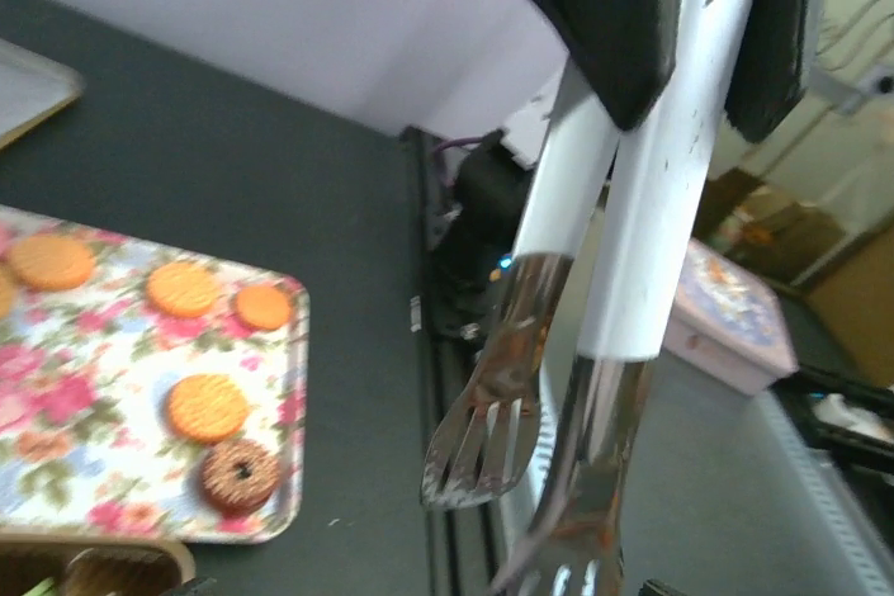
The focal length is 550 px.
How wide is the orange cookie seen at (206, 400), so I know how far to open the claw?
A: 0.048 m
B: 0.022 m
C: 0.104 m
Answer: A: 0.048 m
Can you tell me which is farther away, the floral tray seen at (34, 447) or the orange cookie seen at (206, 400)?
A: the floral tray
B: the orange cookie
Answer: B: the orange cookie
